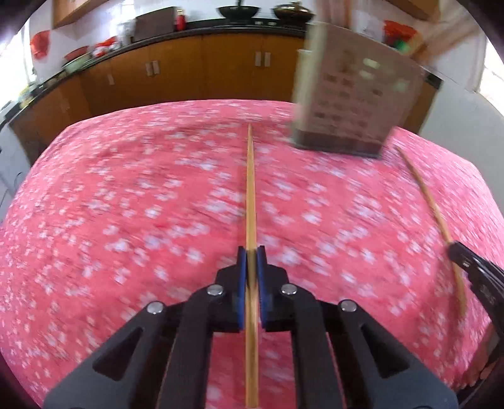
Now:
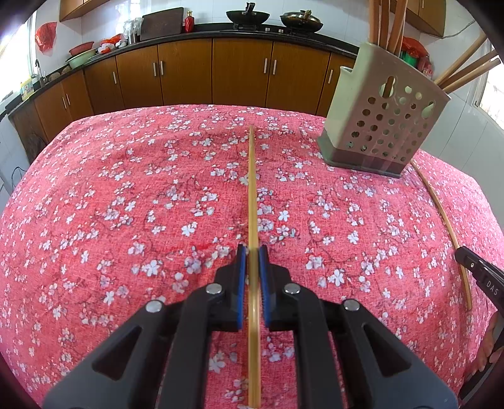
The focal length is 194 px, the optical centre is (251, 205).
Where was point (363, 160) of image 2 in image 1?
[334, 141]
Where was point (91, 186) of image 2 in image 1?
[81, 182]
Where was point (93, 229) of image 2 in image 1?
[81, 217]
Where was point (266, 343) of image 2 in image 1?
hidden
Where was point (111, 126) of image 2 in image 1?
[100, 128]
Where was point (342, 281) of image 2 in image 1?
[294, 260]
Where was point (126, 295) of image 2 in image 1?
[101, 269]
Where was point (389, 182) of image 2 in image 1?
[363, 163]
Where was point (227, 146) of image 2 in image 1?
[198, 138]
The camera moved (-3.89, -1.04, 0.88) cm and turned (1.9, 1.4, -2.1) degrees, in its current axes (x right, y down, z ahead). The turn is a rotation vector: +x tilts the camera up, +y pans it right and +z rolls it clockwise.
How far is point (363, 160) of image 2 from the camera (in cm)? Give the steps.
Same point in image 1: (334, 141)
Lens distortion: too large to triangulate
Estimated depth ≈ 19.7 cm
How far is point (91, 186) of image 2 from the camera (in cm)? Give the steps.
Same point in image 1: (81, 182)
Lens distortion: too large to triangulate
Estimated depth ≈ 15.2 cm
